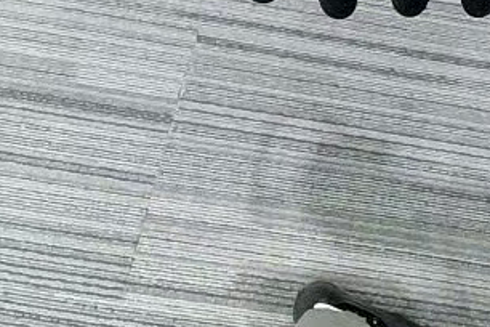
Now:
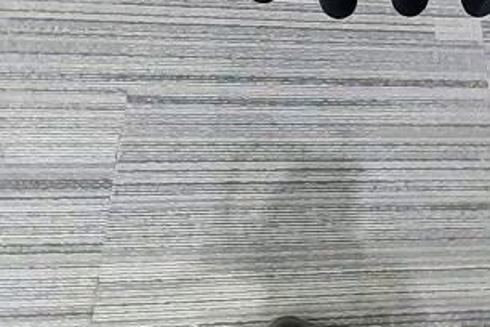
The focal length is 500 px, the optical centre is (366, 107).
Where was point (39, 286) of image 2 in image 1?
[91, 207]
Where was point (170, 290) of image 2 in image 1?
[213, 234]
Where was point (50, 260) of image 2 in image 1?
[105, 184]
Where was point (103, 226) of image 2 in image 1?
[158, 160]
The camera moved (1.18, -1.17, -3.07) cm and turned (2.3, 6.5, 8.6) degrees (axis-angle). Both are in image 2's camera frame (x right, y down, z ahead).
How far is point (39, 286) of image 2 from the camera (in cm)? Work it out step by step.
Same point in image 1: (91, 207)
Lens distortion: small
Corrected for the turn = (91, 207) rotated by (-2.3, -6.5, -8.6) degrees = (30, 284)
Parallax in x = 30 - 39 = -9 px, too small to triangulate
Depth by eye ≈ 49.5 cm
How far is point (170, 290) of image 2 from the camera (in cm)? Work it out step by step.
Same point in image 1: (213, 234)
Lens distortion: small
Corrected for the turn = (213, 234) rotated by (-2.3, -6.5, -8.6) degrees = (170, 288)
Parallax in y = 288 - 290 = -2 px, too small to triangulate
Depth by eye ≈ 50.6 cm
